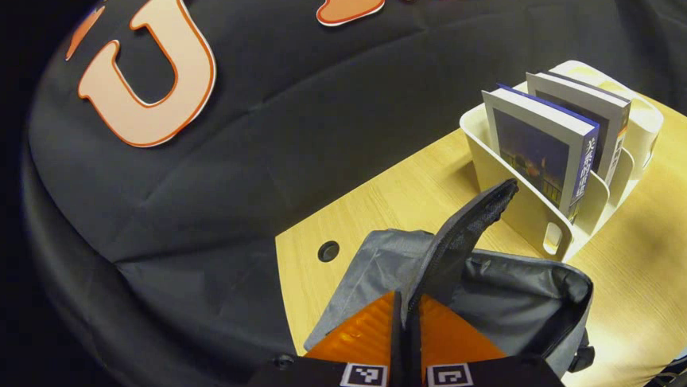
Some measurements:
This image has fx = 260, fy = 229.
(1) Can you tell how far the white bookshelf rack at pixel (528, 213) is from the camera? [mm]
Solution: Its depth is about 281 millimetres.
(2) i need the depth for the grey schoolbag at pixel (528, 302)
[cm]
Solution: That's 25.4 centimetres.
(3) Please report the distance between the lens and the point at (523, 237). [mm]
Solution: It's about 340 millimetres away.
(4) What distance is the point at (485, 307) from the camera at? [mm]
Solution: Close to 289 millimetres.
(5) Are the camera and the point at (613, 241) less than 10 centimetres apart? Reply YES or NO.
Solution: NO
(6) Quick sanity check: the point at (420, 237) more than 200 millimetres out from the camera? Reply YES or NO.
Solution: YES
